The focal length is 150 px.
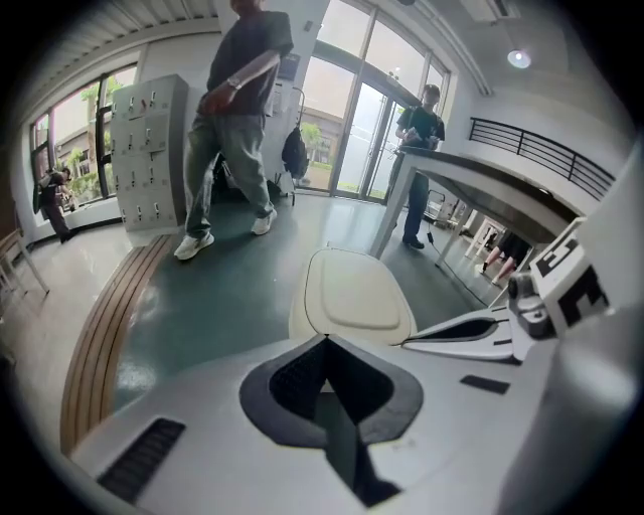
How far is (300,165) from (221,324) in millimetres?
1909

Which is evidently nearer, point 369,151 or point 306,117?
point 306,117

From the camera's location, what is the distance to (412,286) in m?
0.989

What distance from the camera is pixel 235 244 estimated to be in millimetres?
948

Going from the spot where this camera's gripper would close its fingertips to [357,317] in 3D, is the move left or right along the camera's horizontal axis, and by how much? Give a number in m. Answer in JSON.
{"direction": "right", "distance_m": 0.039}

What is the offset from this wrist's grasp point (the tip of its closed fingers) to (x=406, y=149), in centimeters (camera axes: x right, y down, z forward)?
(32.9, -50.3, 39.6)

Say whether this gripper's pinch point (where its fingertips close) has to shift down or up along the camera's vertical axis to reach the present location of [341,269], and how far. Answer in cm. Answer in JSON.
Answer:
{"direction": "up", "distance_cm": 3.1}

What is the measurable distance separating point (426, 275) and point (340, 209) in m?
1.518

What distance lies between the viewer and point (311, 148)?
2247 millimetres

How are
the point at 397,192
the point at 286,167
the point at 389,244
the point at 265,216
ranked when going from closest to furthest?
the point at 397,192 → the point at 265,216 → the point at 389,244 → the point at 286,167

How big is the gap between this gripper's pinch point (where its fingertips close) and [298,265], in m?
0.822

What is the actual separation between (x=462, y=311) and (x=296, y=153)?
231.3cm

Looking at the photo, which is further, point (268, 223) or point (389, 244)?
point (389, 244)

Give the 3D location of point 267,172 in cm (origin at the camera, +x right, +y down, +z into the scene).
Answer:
(-82.4, -121.8, 192.5)

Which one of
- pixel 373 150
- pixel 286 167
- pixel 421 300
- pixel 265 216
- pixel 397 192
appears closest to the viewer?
pixel 397 192

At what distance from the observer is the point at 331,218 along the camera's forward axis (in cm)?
179.0

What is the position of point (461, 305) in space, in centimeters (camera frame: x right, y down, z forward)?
(104.8, 36.9, 90.1)

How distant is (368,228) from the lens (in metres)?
1.787

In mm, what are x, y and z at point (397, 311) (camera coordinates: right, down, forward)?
(123, 91, 233)

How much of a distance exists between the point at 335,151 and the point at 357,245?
211.8 centimetres

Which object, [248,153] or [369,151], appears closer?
[248,153]

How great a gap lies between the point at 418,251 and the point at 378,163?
2.291m

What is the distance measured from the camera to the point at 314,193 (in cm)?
269.1

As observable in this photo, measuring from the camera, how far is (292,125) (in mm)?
1670

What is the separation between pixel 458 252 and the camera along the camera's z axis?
6.201 ft

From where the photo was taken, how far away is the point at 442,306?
862 millimetres

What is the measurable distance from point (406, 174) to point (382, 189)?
3137mm
